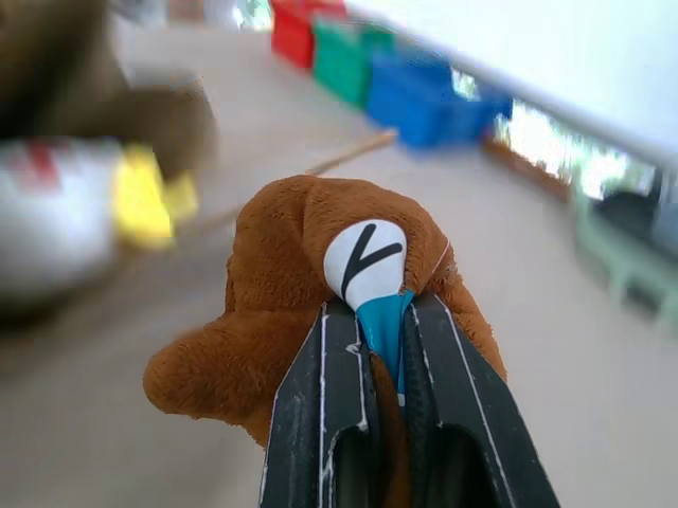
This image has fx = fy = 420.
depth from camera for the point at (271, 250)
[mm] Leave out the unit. 111
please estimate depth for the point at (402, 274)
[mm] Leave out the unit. 85
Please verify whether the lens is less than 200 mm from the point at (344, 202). Yes.
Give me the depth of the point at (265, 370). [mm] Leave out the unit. 96
